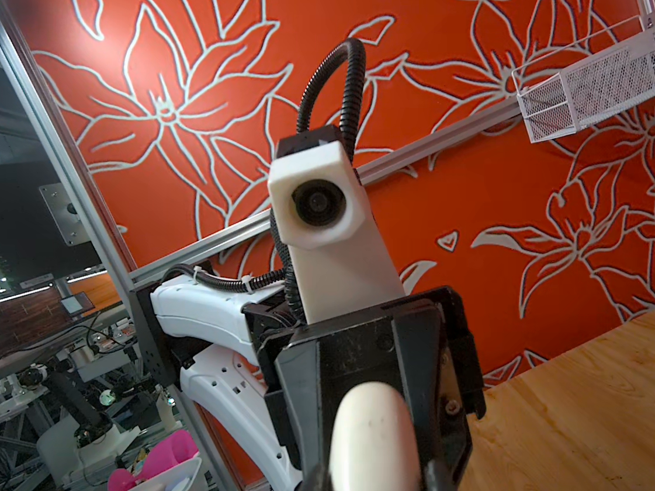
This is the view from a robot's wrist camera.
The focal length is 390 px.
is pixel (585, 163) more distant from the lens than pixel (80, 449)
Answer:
nope
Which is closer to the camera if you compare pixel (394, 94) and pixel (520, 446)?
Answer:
pixel (520, 446)
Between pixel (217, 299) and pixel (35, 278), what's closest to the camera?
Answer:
pixel (217, 299)
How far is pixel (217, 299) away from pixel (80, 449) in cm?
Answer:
104.0cm
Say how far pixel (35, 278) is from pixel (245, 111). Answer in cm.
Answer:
46.1cm
